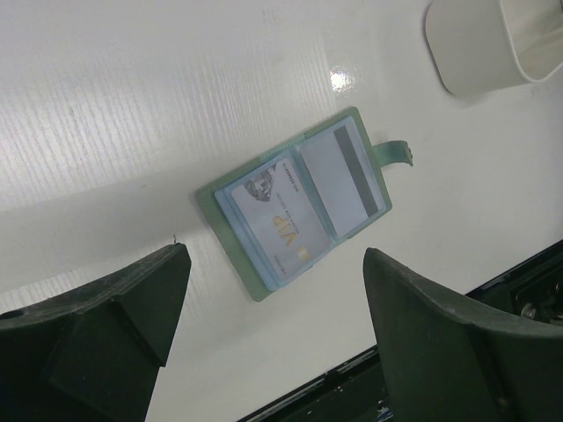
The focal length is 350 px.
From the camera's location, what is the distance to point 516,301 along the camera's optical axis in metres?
0.43

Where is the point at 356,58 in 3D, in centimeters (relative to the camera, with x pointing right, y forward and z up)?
(6.2, 29.7, 13.6)

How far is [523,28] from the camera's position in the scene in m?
0.38

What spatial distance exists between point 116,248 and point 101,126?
82mm

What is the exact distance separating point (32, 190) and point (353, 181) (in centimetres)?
23.5

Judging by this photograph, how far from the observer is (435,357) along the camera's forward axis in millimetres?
77

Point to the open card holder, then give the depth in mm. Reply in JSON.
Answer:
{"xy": [296, 197], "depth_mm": 281}

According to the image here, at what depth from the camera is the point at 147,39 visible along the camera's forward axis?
0.23 metres

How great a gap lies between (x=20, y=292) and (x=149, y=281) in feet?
0.55

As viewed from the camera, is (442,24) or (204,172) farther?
(442,24)

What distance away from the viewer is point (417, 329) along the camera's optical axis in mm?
87

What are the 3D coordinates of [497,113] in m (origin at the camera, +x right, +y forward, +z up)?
(0.237, 0.381, 0.113)

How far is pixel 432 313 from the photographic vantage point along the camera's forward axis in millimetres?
79

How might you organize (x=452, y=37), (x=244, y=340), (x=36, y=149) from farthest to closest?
(x=452, y=37) > (x=244, y=340) > (x=36, y=149)

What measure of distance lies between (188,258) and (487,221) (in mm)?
368

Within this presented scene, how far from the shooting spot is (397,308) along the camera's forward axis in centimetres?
10.2

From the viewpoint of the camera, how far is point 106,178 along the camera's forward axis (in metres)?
0.23

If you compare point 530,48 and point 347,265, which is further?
point 530,48
